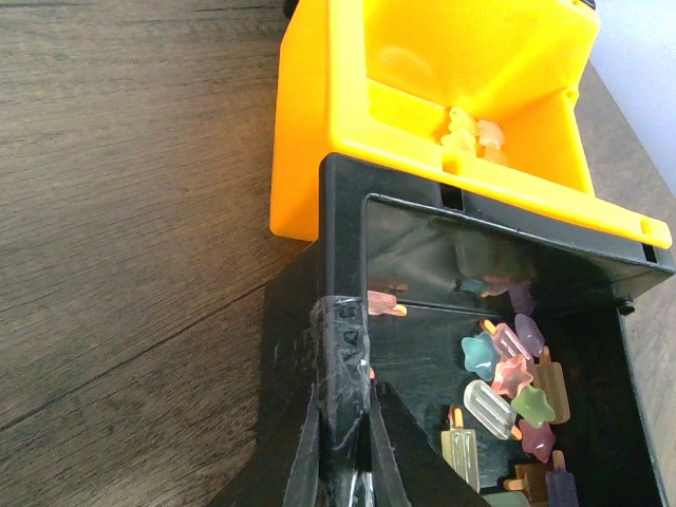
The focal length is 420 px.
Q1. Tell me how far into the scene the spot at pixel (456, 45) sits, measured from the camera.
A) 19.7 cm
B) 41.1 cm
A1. A) 19.7 cm

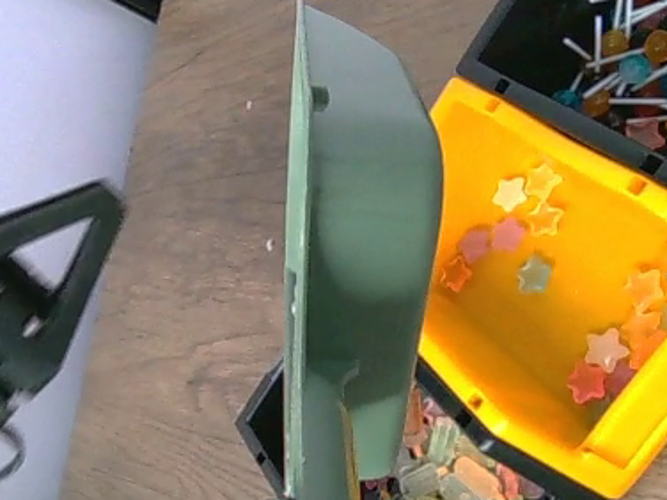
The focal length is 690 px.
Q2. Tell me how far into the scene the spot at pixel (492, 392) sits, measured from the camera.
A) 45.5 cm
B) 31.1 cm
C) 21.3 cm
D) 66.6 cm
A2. B) 31.1 cm

